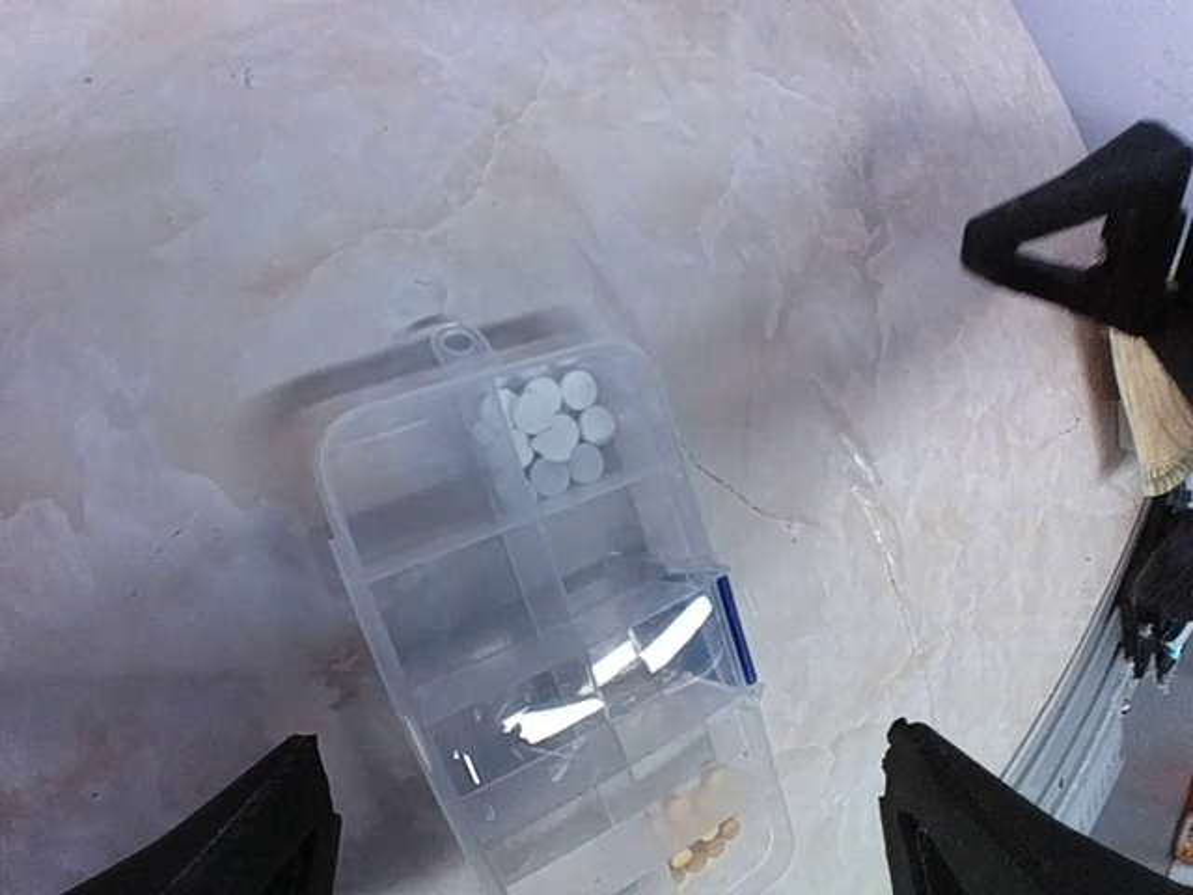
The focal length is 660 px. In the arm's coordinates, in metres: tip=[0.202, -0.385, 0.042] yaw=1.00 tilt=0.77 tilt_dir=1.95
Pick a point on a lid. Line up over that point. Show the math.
Lid: pixel (541, 595)
Spot straight below the gripper: (519, 724)
Offset right in the image ≈ 0.004 m
Offset up in the image ≈ 0.027 m
Image right, in the arm's axes = (cos(yaw), sin(yaw)) = (cos(1.00), sin(1.00)) = (0.540, 0.841)
Image up, in the arm's axes = (-sin(yaw), cos(yaw)) = (-0.841, 0.540)
Move = offset right × image right + offset up × image up = 0.004 × (0.540, 0.841) + 0.027 × (-0.841, 0.540) = (-0.021, 0.018) m
New position = tip + move = (0.202, -0.385) + (-0.021, 0.018) = (0.181, -0.367) m
Distance to move = √((-0.021)² + 0.018²) = 0.028 m
Lined up to begin with (within 0.02 m)? 0.028 ≥ 0.02, so no
